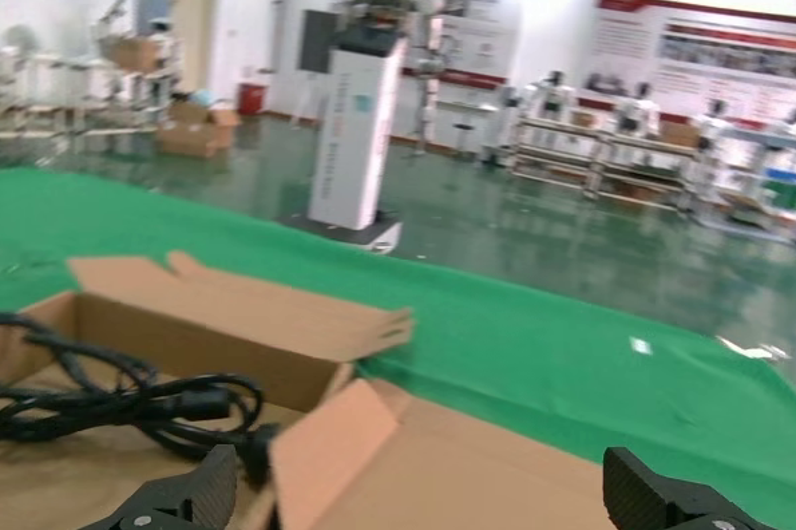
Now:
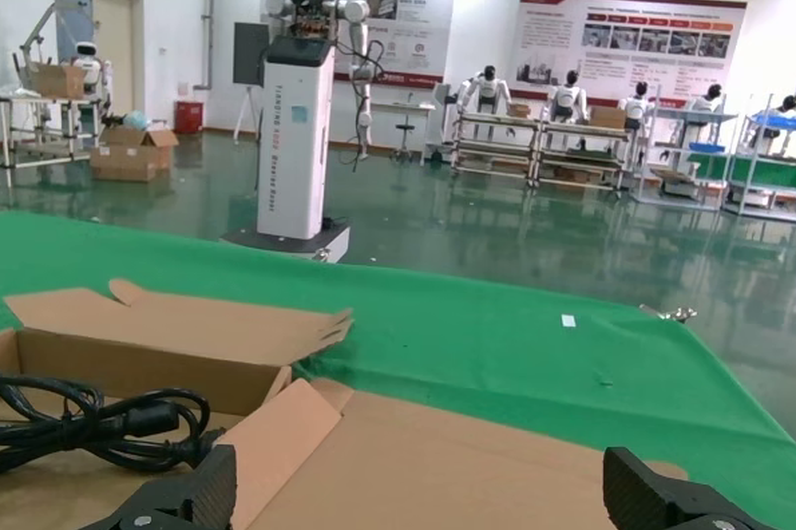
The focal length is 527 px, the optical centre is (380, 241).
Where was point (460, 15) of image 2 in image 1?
[532, 17]
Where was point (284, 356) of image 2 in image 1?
[343, 352]
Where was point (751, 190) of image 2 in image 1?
out of view
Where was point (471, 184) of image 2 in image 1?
[525, 190]
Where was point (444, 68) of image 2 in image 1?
[509, 70]
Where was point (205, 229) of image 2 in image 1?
[257, 210]
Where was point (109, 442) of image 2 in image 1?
[158, 422]
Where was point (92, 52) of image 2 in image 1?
[166, 29]
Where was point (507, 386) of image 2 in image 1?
[576, 411]
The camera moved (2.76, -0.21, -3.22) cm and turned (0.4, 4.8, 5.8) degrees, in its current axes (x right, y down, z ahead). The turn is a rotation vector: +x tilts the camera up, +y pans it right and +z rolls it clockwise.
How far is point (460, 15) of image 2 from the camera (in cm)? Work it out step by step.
Match in image 1: (532, 17)
Lens distortion: small
With the camera's turn undone = (532, 17) rotated by (-0.4, -4.8, -5.8) degrees = (462, 14)
Disparity in x = 462 - 460 = 2 px, too small to triangulate
Estimated depth: about 625.8 cm
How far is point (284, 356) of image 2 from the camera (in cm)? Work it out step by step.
Match in image 1: (343, 352)
Lens distortion: small
With the camera's turn undone = (343, 352) rotated by (-0.4, -4.8, -5.8) degrees = (310, 362)
Disparity in x = 310 - 284 = 26 px
Pixels from centre = 310 - 380 = -70 px
Depth = (focal length * move right - pixels from centre * move ahead) / disparity = (527 * 2.76 - (-70) * (-3.22)) / 26 = (1454.52 - 225.4) / 26 = 1229.12 / 26 = 47.3 cm
